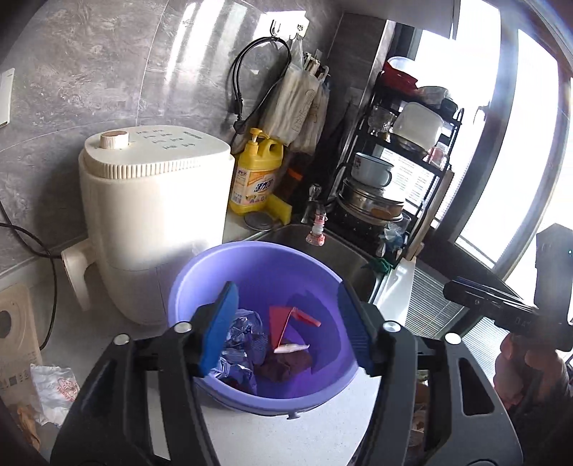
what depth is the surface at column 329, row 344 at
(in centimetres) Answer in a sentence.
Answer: Looking through the camera, the surface at column 329, row 344 is about 24.2 cm away.
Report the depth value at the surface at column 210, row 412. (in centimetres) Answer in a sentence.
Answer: The z-distance from the camera to the surface at column 210, row 412 is 20.3 cm.
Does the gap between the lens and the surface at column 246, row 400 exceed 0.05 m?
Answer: yes
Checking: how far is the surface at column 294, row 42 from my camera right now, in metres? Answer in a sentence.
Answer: Along the camera's viewing axis, the surface at column 294, row 42 is 0.446 m out.
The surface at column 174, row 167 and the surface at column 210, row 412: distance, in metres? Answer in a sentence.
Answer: The surface at column 174, row 167 and the surface at column 210, row 412 sit about 0.302 m from each other.
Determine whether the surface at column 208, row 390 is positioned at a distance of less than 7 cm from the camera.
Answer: no
